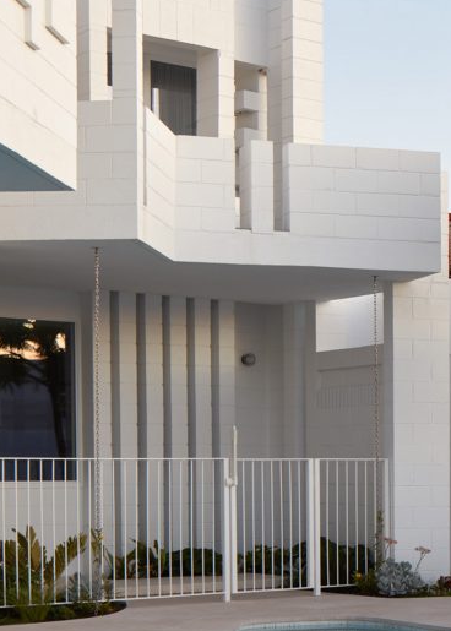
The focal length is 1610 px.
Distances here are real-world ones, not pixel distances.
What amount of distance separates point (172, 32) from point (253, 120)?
2.12 m

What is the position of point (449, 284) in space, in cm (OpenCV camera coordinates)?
(270, -36, 1934)

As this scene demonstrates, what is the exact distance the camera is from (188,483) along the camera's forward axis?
67.2 feet

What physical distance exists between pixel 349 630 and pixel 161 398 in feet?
19.7

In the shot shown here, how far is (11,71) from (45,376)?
902 cm

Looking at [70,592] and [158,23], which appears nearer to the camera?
[70,592]

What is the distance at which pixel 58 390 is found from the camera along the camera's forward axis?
20014 mm

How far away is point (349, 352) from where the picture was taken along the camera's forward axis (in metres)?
20.4

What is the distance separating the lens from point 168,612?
1628 centimetres

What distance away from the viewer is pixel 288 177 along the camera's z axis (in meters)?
17.4

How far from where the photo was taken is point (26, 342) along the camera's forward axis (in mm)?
19729

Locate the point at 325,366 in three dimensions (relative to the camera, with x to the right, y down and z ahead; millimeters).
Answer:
(1300, 668, 21040)

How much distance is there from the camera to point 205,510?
20462mm

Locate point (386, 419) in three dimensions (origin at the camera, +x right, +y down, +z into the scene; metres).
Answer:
(1.85, 1.19, 18.52)

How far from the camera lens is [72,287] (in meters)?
19.7

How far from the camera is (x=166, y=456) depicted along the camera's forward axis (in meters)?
20.9

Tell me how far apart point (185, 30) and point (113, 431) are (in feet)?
17.4

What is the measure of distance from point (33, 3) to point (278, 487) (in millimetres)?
9872

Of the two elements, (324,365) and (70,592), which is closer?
(70,592)

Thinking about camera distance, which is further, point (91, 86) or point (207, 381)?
point (207, 381)

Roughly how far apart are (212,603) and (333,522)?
3581 mm
